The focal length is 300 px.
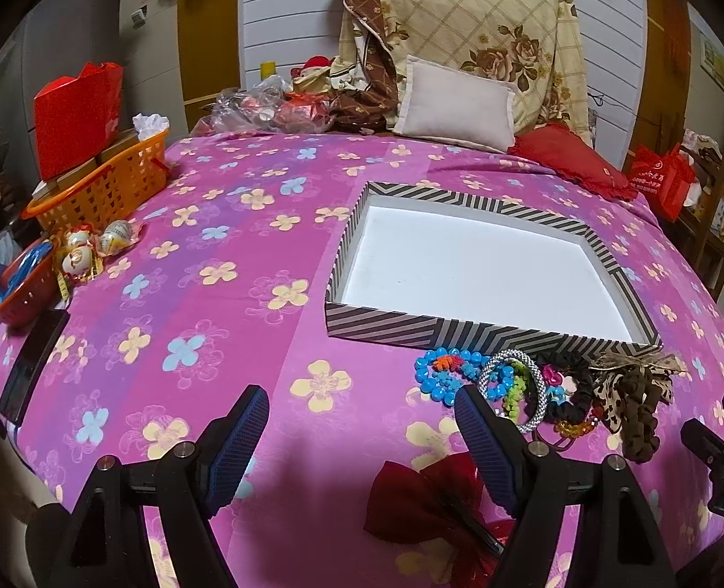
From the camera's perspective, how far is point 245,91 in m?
0.784

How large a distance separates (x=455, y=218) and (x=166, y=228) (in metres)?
0.400

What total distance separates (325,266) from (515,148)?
2.683 ft

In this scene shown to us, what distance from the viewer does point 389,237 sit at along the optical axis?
33.0 centimetres

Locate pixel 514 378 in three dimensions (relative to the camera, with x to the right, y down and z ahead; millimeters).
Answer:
(114, 62, 197)

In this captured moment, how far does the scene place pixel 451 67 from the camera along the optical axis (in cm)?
83.4

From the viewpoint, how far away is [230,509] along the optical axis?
0.129 metres

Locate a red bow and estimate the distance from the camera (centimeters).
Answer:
(425, 503), 12.9 centimeters

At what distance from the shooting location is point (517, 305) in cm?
25.8

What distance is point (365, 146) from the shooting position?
614 millimetres

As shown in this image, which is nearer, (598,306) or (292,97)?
(598,306)

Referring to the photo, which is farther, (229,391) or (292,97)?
(292,97)

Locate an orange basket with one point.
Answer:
[105,183]

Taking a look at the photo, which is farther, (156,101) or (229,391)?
(156,101)

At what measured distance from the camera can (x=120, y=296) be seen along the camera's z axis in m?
0.256

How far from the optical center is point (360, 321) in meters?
0.209

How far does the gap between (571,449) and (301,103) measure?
1.045 metres

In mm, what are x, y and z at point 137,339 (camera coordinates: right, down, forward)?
(-207, 38, 216)

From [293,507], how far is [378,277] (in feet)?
0.675

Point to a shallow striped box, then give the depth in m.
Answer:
(459, 331), 0.199 m
